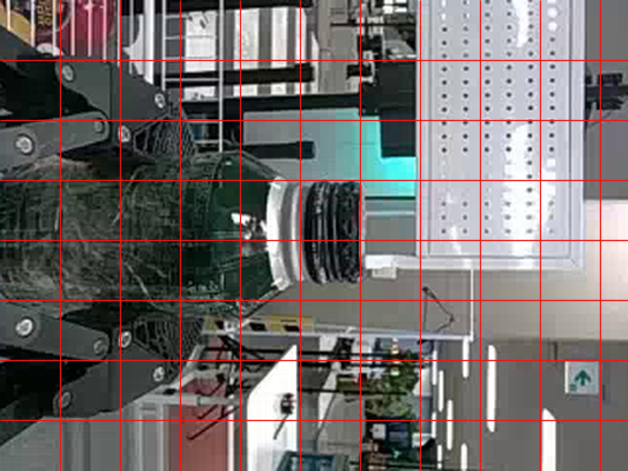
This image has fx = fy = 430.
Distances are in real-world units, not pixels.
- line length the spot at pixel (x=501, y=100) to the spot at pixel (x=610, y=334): 1.98 metres.
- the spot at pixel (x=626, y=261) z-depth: 1.91 metres.
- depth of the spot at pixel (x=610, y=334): 1.92 metres.
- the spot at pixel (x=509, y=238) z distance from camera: 0.49 metres.
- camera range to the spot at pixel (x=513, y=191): 0.48 metres.
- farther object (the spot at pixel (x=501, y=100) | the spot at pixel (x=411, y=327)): The spot at pixel (x=411, y=327).
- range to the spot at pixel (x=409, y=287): 2.12 metres.
